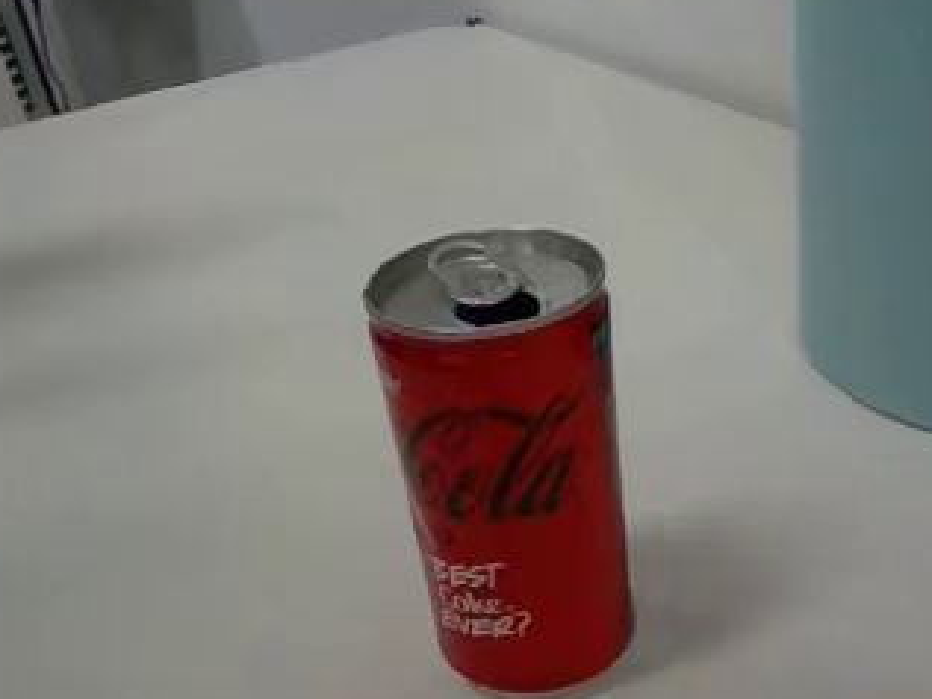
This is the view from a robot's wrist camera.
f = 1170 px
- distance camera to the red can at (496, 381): 0.234 metres.
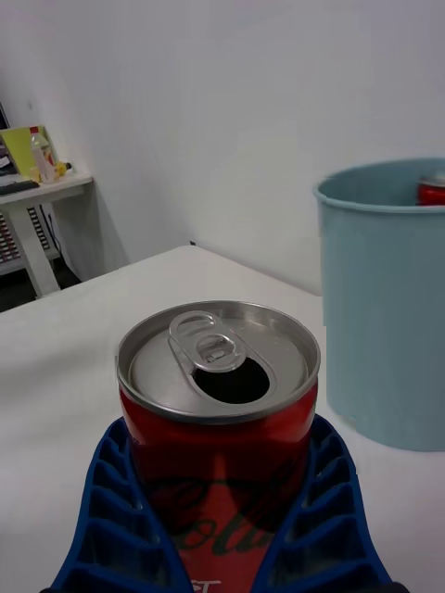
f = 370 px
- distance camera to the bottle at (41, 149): 1.368 metres.
